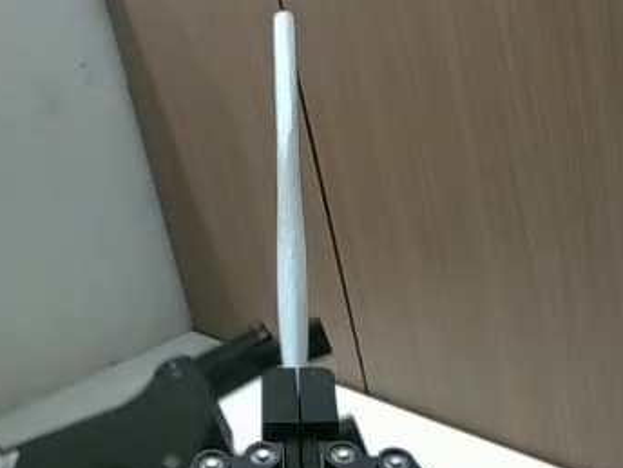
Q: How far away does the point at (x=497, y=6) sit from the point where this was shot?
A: 45.6 centimetres
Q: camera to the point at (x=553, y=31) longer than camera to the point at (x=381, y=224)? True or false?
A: False
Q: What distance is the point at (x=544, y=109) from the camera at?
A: 45.4 centimetres
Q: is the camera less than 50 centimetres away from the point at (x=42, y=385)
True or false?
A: False
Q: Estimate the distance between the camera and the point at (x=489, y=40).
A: 46.8 centimetres
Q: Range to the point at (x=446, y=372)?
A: 60.7 centimetres
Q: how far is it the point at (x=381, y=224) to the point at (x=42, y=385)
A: 52.1 centimetres
